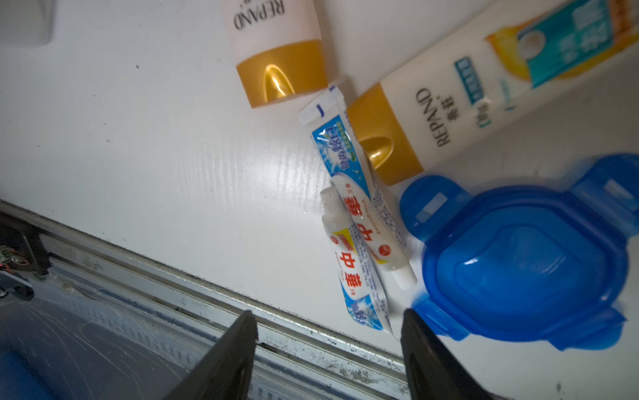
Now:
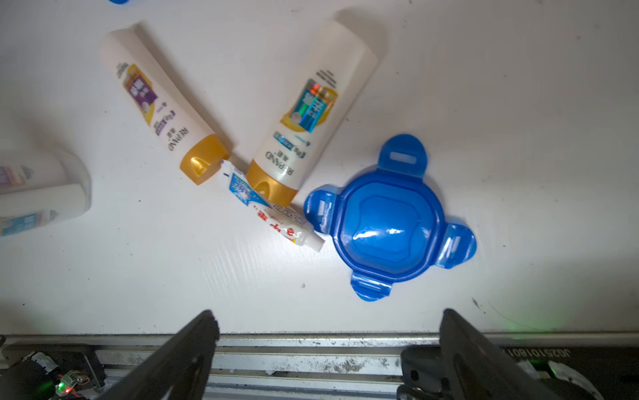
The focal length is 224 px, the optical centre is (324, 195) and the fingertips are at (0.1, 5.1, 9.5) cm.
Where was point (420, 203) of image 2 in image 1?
[595, 268]
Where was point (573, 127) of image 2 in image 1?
out of view
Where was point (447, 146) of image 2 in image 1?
out of view
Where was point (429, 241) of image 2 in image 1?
[565, 314]
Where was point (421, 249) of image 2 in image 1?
[544, 317]
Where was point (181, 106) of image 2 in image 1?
out of view
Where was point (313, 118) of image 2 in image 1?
[561, 60]
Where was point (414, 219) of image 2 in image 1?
[569, 282]
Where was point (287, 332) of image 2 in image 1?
[299, 316]
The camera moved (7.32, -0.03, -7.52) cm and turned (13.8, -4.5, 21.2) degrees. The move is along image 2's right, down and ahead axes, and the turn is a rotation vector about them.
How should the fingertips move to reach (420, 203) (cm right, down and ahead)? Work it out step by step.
Match in image 1: (595, 268)
Lens distortion: small
Without the rotation = (595, 268) rotated by (-13.8, 4.5, -21.2) degrees = (682, 213)
Shift in x = 682 - 420 = 262 px
Pixels from centre = 682 - 324 = 358 px
Depth = (focal length * move right - pixels from centre * move ahead) / shift = (224 * 7.32 - 358 * (-7.52)) / 262 = (1639.68 - (-2692.16)) / 262 = 4331.84 / 262 = 16.5 cm
Right of the camera = (x - centre x) * depth / focal length = (420 - 324) * 16.5 / 224 = 7.1 cm
Down from the camera = (y - centre y) * depth / focal length = (203 - 195) * 16.5 / 224 = 0.6 cm
Offset = (right, down, depth) - fingertips = (7.1, 0.6, 16.5) - (0.1, 5.1, 9.5) = (7.0, -4.5, 7.0) cm
Would the fingertips close on that exact spot? no
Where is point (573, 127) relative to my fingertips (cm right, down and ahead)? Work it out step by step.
Match in image 1: out of view, so can't triangulate
Depth ≈ 14.3 cm
Right of the camera ≈ 16.0 cm
Down from the camera ≈ -4.0 cm
Offset = (right, down, depth) - fingertips = (16.0, -4.0, 14.3) - (0.1, 5.1, 9.5) = (15.9, -9.1, 4.8) cm
Would the fingertips close on that exact spot? no
